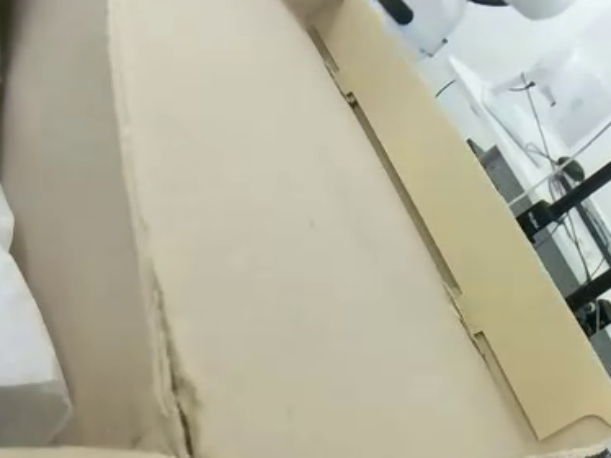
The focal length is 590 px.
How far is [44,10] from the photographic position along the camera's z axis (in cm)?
16.8

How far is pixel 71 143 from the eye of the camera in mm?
120

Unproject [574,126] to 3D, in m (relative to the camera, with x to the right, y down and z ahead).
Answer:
(0.475, -0.191, 0.977)

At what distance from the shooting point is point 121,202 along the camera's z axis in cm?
9.5

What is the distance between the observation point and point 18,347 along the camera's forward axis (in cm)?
8.8

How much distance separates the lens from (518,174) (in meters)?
1.059

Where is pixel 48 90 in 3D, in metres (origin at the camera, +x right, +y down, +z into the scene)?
(-0.066, -0.036, 0.141)

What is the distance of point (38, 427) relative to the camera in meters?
0.087

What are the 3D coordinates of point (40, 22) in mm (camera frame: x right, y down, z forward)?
(-85, -66, 169)

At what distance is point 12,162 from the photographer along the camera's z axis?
0.148m

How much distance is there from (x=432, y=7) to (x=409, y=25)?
3.8 centimetres

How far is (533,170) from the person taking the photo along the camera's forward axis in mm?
1124

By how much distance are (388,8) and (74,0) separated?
642 mm

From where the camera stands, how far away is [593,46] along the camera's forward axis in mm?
1081
